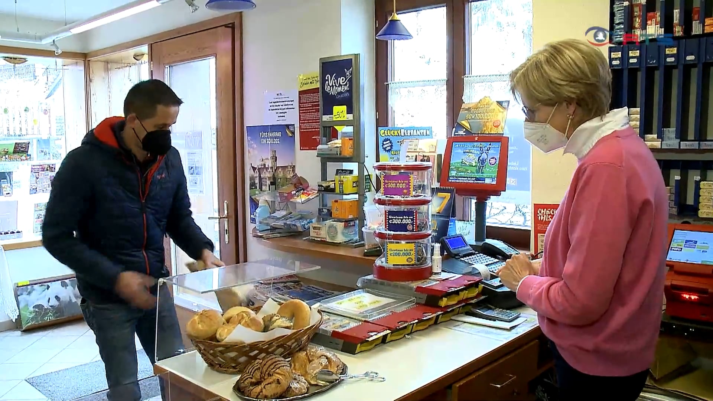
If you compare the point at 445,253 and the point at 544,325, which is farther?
the point at 445,253

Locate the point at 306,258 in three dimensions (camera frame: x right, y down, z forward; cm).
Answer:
(-28, 32, 332)

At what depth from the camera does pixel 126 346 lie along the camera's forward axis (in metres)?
2.19

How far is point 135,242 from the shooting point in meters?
2.22

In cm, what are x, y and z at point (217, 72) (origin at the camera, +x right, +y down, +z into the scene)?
(-94, -87, 401)

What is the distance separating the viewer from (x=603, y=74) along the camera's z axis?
1.40 meters

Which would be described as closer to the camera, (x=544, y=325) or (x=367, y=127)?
(x=544, y=325)

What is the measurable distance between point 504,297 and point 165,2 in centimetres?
260

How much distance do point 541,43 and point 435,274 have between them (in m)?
1.02

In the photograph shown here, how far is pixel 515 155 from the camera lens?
9.29ft

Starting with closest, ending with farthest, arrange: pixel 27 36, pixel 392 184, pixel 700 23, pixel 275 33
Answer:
pixel 700 23 → pixel 392 184 → pixel 275 33 → pixel 27 36

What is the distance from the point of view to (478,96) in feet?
9.71

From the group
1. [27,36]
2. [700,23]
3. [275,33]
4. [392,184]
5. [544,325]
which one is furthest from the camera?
[27,36]

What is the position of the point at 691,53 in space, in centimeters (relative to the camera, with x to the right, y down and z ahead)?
(108, -47, 191)

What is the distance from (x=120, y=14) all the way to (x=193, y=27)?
513 mm

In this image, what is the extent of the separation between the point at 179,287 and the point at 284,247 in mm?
1299

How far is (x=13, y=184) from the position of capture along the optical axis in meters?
5.32

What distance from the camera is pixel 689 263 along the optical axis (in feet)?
5.85

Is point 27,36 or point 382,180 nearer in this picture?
point 382,180

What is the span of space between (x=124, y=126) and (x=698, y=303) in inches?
78.7

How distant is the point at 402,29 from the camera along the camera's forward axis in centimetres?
274

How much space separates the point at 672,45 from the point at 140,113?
1852mm

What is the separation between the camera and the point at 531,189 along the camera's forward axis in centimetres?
252
